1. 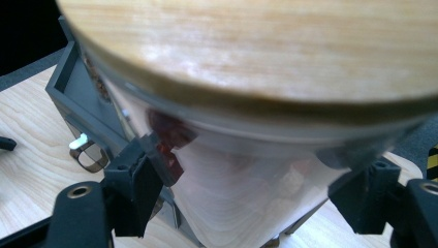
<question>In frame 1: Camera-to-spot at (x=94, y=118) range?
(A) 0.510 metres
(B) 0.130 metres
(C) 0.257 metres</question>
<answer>(C)</answer>
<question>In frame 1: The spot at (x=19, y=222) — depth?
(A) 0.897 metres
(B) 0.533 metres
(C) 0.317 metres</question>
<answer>(C)</answer>
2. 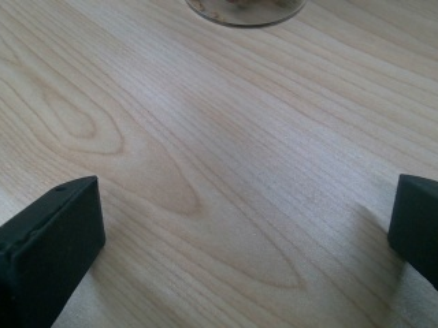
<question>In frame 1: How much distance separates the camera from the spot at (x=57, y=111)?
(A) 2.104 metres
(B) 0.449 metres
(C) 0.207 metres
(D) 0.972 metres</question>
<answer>(B)</answer>
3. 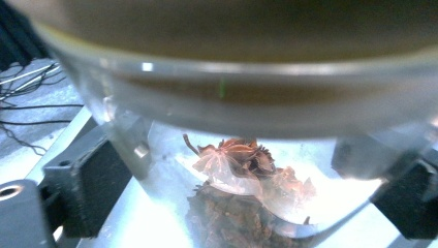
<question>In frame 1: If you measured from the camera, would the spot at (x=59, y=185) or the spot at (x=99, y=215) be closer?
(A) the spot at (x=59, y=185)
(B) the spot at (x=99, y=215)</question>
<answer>(B)</answer>
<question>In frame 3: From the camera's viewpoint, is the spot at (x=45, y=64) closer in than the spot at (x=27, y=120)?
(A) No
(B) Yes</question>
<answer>(A)</answer>
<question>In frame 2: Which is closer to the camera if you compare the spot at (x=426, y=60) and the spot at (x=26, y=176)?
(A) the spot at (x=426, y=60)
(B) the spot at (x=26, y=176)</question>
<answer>(B)</answer>
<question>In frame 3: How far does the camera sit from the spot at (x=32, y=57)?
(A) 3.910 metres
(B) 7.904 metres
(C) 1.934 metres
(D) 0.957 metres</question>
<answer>(C)</answer>
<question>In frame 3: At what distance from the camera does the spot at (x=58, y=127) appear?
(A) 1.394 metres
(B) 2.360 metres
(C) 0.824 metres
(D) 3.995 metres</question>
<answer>(A)</answer>
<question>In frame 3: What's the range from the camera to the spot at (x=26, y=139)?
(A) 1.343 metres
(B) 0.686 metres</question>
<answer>(A)</answer>
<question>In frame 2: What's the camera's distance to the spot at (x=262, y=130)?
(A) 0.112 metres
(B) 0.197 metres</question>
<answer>(A)</answer>
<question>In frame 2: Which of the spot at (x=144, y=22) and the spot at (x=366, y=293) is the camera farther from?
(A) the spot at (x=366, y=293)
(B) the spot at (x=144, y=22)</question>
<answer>(B)</answer>
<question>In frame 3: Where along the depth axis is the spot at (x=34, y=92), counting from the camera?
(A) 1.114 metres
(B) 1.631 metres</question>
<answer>(B)</answer>
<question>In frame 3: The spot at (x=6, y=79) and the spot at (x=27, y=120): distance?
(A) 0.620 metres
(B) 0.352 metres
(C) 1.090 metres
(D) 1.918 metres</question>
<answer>(A)</answer>
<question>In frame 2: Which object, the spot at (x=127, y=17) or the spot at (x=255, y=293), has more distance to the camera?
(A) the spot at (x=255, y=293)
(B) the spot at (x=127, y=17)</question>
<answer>(B)</answer>
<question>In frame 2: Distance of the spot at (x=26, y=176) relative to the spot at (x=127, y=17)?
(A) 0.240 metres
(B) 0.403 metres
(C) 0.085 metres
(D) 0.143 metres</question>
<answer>(C)</answer>
